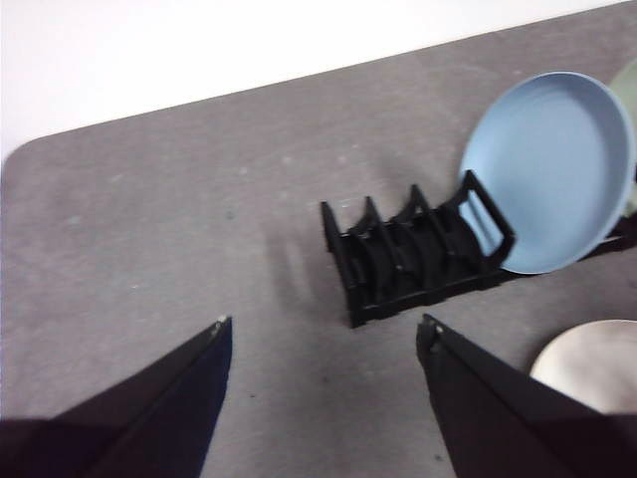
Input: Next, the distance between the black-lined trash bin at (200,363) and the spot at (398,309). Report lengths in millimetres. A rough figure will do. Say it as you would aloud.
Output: No black-lined trash bin in this image.
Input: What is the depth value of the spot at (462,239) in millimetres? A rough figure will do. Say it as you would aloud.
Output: Five hundred twenty-two millimetres.
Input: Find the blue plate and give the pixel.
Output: (547,164)
